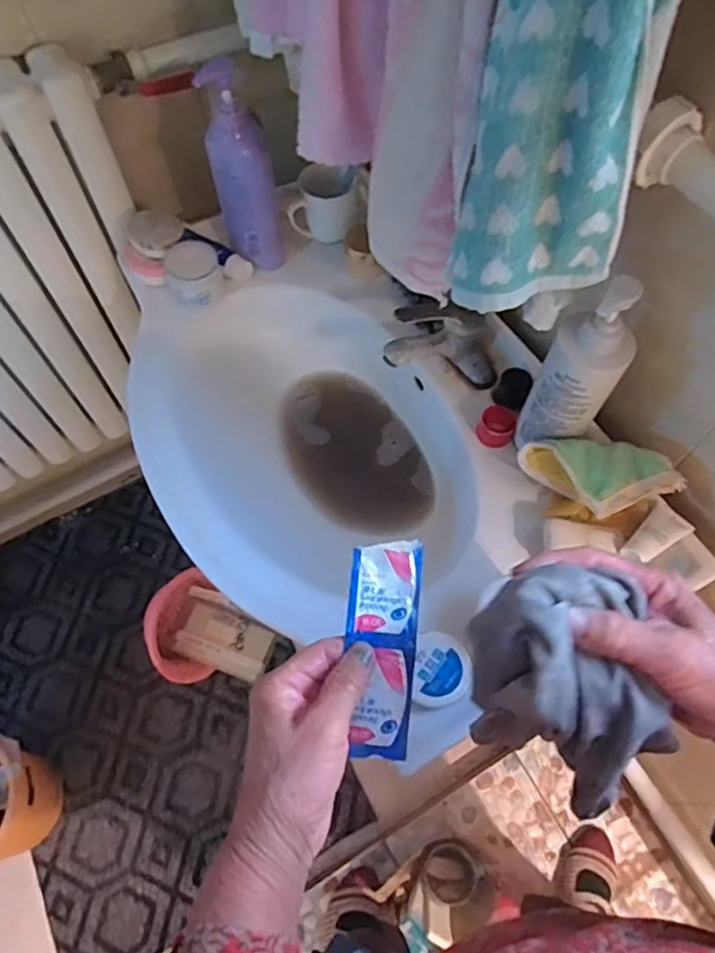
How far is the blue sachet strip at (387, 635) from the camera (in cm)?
39.9
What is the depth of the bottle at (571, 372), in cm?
63.7
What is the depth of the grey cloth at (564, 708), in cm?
34.6
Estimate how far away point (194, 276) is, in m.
0.856
